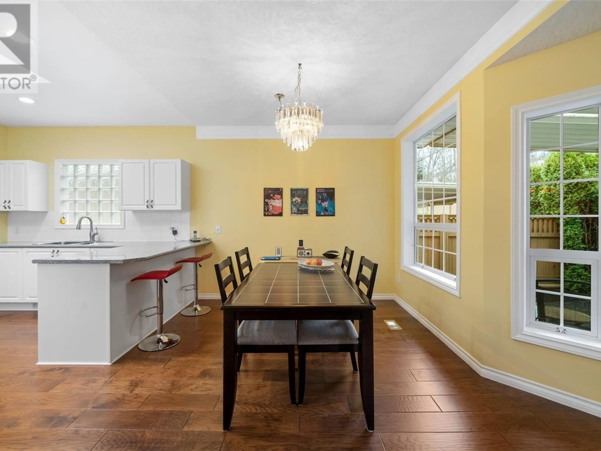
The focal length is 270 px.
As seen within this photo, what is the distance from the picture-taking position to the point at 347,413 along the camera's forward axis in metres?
1.75

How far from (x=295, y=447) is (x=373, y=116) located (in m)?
3.75

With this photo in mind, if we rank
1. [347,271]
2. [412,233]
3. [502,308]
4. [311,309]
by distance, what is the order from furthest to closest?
1. [412,233]
2. [347,271]
3. [502,308]
4. [311,309]

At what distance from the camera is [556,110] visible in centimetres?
193

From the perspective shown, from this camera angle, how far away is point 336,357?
2482mm

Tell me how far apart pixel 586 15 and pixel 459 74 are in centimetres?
92

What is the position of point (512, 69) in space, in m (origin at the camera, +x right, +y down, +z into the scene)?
(1.62, -1.19, 2.06)

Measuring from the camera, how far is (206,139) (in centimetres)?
418

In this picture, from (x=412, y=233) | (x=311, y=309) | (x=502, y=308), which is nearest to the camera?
(x=311, y=309)

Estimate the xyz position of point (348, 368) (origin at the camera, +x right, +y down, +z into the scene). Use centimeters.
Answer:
(41, 122, 228)

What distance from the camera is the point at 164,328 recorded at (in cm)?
312

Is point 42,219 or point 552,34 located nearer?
point 552,34

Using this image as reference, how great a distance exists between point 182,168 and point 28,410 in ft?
9.76

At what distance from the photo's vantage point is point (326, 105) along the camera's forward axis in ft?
11.2

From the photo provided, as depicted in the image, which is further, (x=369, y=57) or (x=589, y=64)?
(x=369, y=57)

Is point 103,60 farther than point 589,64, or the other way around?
point 103,60

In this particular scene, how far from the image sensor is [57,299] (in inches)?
90.6

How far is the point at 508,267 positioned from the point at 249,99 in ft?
10.2

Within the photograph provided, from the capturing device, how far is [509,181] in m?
2.08

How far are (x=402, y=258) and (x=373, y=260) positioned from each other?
1.45 feet

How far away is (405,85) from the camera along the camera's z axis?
2928mm

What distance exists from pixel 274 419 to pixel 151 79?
10.6 feet

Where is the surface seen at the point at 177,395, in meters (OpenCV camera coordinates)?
(-0.89, 1.22, 1.92)
